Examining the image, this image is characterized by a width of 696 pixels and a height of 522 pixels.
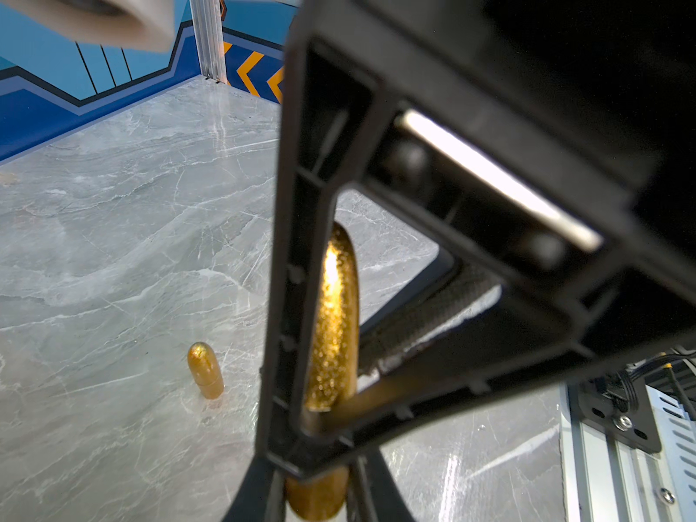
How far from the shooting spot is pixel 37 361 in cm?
22.3

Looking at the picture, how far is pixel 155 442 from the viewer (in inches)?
8.34

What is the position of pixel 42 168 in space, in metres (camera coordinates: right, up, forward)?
(-0.415, 0.118, 0.353)

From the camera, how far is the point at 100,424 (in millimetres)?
210

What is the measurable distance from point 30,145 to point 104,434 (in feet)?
1.501

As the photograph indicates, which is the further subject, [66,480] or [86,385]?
[86,385]

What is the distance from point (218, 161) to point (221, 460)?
37.3 cm

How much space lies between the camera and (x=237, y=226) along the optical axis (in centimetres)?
35.9

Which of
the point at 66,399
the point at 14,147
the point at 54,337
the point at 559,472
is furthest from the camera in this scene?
the point at 14,147

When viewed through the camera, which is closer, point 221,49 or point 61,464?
point 61,464

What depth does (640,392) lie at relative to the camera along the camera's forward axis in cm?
32.4

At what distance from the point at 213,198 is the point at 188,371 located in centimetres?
22.2

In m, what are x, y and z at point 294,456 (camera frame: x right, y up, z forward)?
(-0.012, -0.041, 0.066)

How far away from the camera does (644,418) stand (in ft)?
1.009

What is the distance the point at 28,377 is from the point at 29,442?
0.165 ft

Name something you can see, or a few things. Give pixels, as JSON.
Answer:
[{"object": "gold lipstick", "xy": [332, 317]}]

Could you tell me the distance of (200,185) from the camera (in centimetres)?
39.2

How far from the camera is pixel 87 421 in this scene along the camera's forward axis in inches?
8.21
